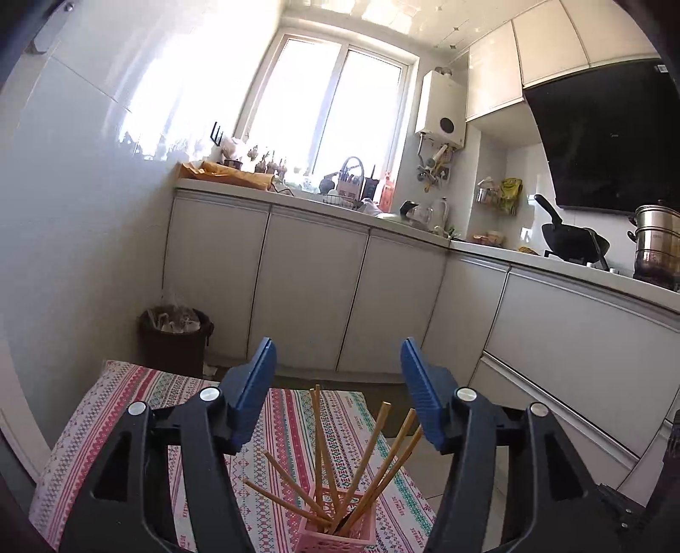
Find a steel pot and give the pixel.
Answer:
(657, 238)

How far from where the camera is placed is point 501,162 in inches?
53.23

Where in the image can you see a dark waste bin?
[174, 336]

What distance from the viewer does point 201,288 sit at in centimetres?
91.3

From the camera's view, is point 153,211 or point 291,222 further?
point 291,222

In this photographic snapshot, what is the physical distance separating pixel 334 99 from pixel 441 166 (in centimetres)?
85.0

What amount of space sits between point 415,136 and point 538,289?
1296mm

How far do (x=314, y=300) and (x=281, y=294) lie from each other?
0.441ft

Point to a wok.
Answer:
(574, 240)

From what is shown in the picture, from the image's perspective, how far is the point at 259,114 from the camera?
139.1 centimetres

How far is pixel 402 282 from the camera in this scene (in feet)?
3.61

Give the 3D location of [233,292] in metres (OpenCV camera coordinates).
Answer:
(-0.403, 0.051, 0.947)

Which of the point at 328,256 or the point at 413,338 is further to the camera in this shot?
the point at 413,338

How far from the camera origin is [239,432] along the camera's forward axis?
0.218 feet

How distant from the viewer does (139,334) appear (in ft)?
2.27

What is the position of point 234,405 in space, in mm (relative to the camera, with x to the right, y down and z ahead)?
(-33, 40, 72)

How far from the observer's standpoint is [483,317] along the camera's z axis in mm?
851

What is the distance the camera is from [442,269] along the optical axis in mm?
1129

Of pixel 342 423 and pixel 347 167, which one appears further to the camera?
pixel 347 167

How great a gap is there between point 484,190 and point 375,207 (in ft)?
2.14
